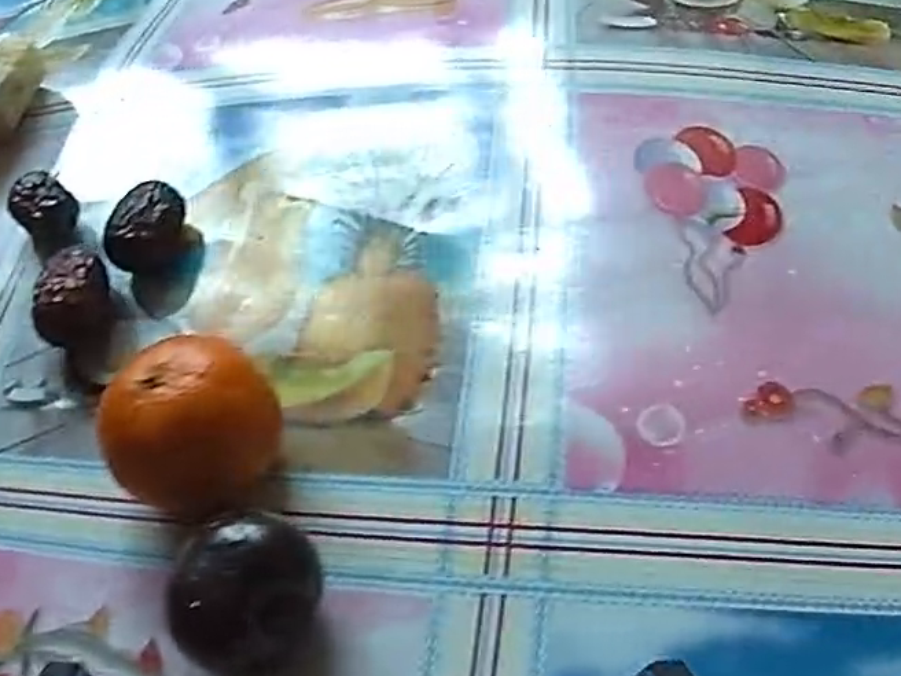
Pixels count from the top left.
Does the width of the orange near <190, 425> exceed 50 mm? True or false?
false
